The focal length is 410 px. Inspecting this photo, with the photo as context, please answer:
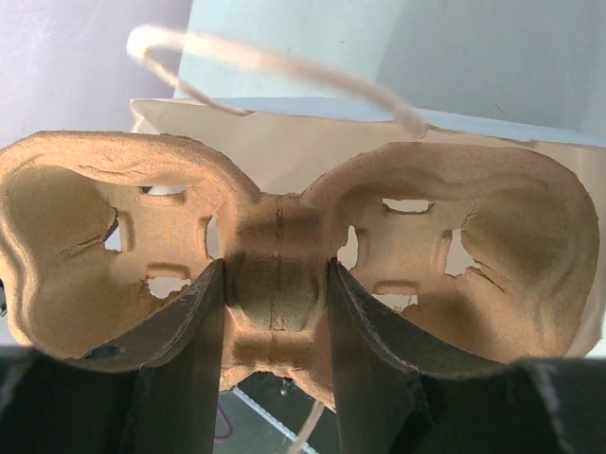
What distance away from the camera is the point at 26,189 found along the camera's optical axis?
13.6cm

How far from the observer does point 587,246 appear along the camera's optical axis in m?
0.138

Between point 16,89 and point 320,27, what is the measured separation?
44.6 cm

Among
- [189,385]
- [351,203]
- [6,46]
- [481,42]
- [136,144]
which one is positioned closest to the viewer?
[189,385]

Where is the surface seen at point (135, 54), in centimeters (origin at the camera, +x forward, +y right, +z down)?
(66.8, -28.1, -29.0)

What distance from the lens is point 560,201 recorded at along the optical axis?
134 mm

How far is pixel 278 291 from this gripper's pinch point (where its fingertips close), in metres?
0.008

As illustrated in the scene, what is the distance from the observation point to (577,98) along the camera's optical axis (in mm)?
360

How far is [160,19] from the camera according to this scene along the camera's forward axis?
2.320 ft

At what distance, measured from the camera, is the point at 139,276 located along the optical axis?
17.2 centimetres

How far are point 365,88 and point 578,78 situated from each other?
0.196m

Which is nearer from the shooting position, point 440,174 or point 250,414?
point 440,174

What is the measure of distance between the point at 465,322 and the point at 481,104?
0.997 feet

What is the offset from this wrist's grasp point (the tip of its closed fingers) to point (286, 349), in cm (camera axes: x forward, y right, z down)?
(0.6, 0.3, 3.0)

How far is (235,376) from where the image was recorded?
15.7 cm

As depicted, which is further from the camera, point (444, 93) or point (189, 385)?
point (444, 93)

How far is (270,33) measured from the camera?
1.876ft

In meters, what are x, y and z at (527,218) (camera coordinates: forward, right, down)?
(0.147, 0.079, -0.003)

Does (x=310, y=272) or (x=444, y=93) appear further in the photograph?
(x=444, y=93)

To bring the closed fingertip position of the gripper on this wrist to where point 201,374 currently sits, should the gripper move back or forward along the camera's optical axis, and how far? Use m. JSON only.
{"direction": "back", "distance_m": 0.062}

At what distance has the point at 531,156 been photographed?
129mm

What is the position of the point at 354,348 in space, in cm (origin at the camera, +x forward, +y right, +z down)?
(9.0, 1.1, 2.7)

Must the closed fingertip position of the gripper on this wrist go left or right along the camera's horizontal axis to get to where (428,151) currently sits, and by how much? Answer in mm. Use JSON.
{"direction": "right", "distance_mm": 48}

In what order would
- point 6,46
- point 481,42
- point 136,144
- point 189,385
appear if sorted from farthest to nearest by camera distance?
1. point 6,46
2. point 481,42
3. point 136,144
4. point 189,385

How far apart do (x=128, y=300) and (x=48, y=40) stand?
596 mm

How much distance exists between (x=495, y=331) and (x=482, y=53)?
34.0 cm
